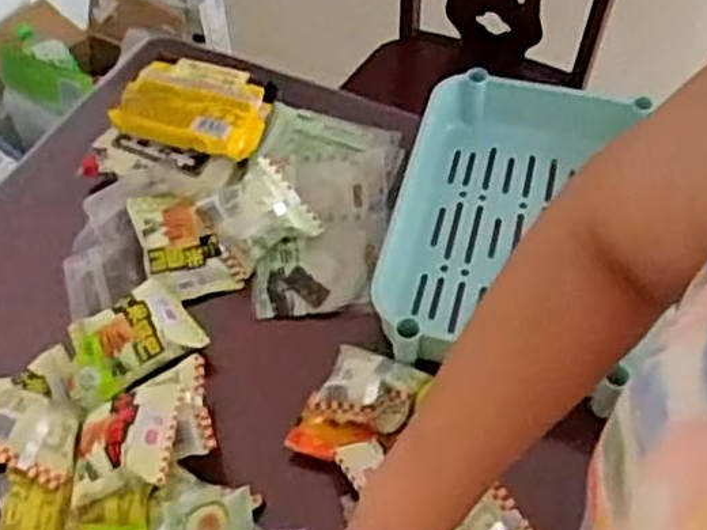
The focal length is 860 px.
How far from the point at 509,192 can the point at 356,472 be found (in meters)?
0.360

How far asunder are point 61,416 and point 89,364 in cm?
5.4

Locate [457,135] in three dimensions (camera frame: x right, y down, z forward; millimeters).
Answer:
(115, -144, 954)

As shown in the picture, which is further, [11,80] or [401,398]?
[11,80]

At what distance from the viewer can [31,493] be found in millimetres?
686

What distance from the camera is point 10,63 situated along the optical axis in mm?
1430

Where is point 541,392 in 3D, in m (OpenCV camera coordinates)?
(0.107, 0.072, 0.503)

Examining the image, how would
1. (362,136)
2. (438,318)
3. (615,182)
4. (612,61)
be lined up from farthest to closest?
(612,61)
(362,136)
(438,318)
(615,182)

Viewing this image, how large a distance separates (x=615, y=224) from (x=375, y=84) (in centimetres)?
105.1

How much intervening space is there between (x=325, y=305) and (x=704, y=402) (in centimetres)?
54.3

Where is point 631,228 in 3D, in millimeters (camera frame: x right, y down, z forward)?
(149, -20, 468)

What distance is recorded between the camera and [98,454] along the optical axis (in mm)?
694

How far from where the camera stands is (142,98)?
89.7 cm

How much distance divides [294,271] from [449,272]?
0.508ft

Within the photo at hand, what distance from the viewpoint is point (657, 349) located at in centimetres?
36.6

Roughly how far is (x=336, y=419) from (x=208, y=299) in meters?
0.197

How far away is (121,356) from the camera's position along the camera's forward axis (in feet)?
2.595

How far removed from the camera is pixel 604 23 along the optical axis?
1.341 m

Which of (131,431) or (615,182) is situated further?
(131,431)

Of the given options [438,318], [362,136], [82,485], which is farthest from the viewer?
[362,136]

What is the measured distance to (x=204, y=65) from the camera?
95.2 centimetres

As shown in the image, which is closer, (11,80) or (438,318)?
(438,318)

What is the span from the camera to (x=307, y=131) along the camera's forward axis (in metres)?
0.925
